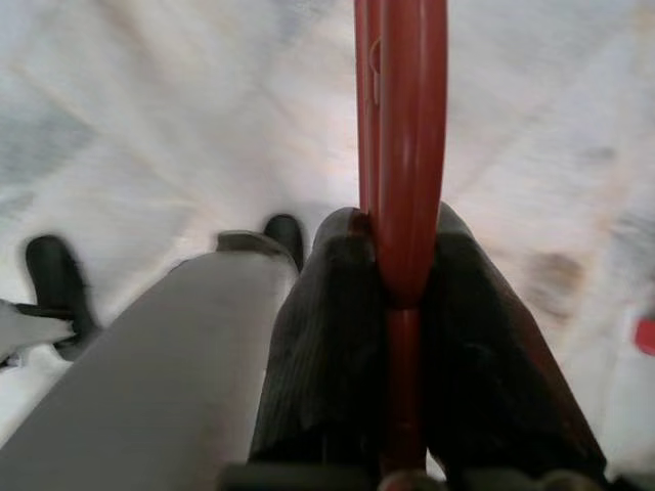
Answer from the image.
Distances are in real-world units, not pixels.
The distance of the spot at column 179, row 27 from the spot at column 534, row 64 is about 56.1 cm.
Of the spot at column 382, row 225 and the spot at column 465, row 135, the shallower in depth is the spot at column 382, row 225.
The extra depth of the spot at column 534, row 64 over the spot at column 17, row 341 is 21.3 cm.
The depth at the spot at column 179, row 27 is 60.3 cm.
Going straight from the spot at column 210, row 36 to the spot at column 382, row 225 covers 64.9 cm.
